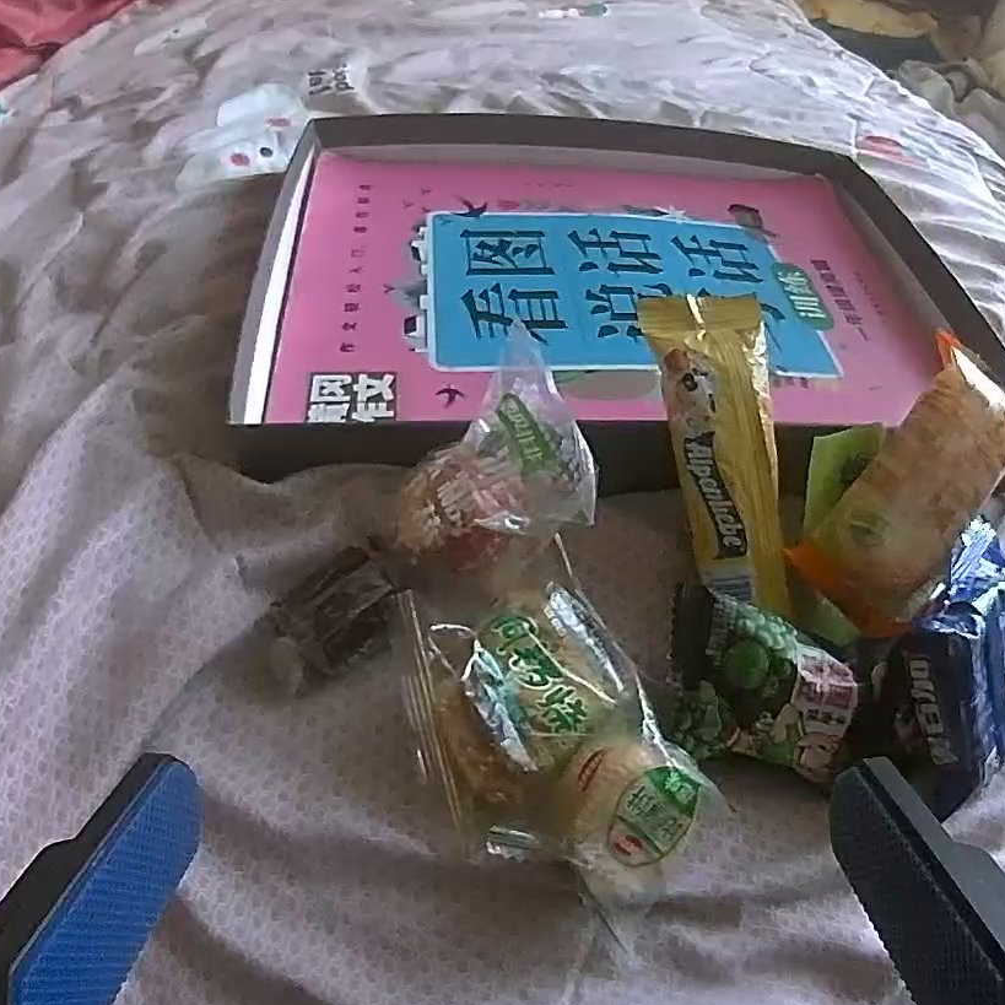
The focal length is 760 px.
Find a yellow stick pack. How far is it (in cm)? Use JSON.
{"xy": [723, 454], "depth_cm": 20.7}
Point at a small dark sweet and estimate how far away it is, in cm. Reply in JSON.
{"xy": [336, 620], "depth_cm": 19.1}
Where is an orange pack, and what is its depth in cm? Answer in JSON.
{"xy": [919, 466], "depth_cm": 20.4}
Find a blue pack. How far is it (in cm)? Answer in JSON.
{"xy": [968, 675], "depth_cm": 17.8}
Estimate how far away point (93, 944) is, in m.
0.071
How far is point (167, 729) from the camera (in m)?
0.178
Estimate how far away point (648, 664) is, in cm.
21.0
